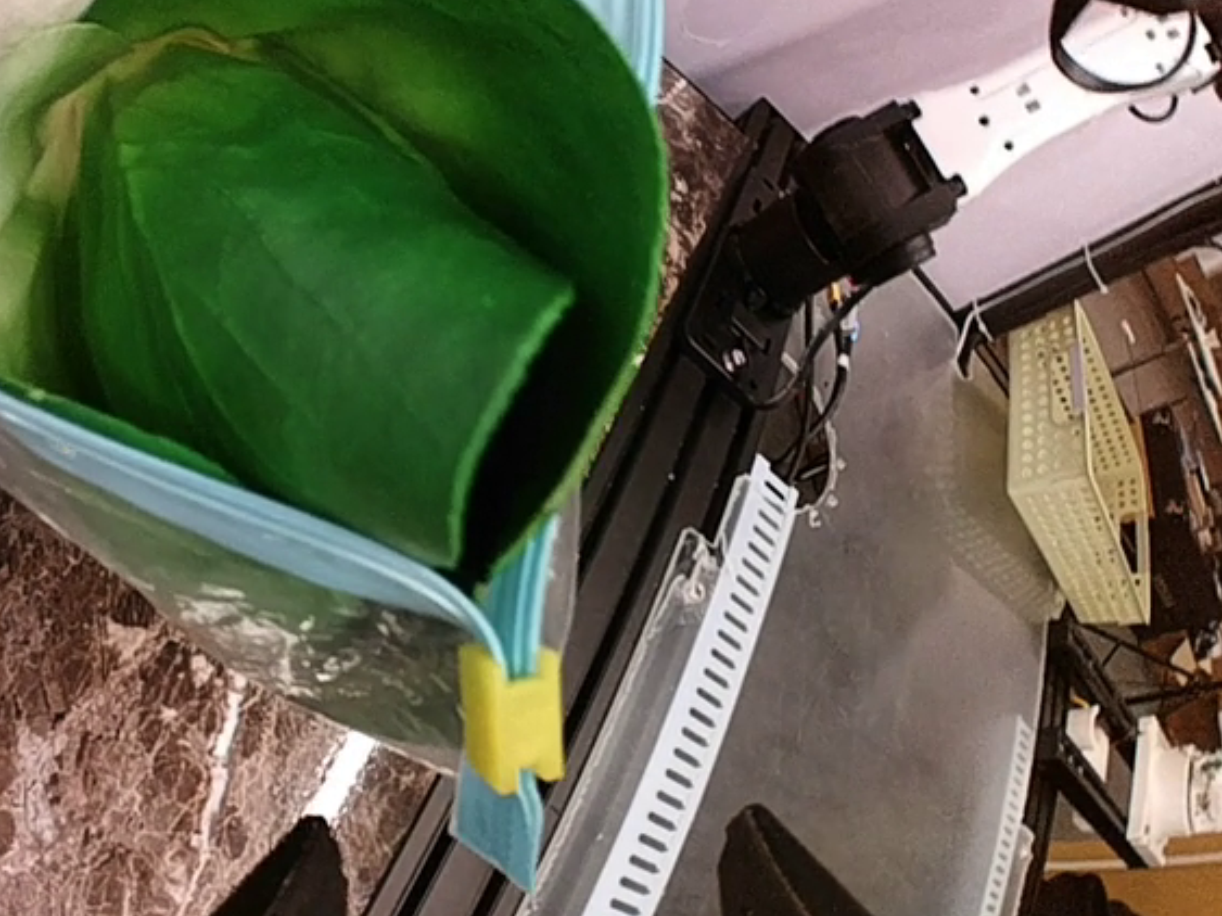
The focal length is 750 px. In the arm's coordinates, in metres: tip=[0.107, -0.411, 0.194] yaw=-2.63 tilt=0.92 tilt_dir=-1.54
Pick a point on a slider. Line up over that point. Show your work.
Slider: at (511, 717)
Where the gripper would land: (272, 770)
Offset right in the image ≈ -0.018 m (measured parallel to the ground, though from here the point appears right of the landing spot)
Offset up in the image ≈ 0.018 m
Image right, in the arm's axes = (cos(yaw), sin(yaw)) = (cos(-2.63), sin(-2.63)) = (-0.872, -0.490)
Image up, in the arm's axes = (-sin(yaw), cos(yaw)) = (0.490, -0.872)
Move = offset right × image right + offset up × image up = -0.018 × (-0.872, -0.490) + 0.018 × (0.490, -0.872) = (0.025, -0.007) m
Goal = tip + move = (0.107, -0.411) + (0.025, -0.007) = (0.132, -0.418) m
Length of the move = √(0.025² + (-0.007)²) = 0.026 m
Lined up before the move (within 0.02 m)? 0.026 ≥ 0.02, so no
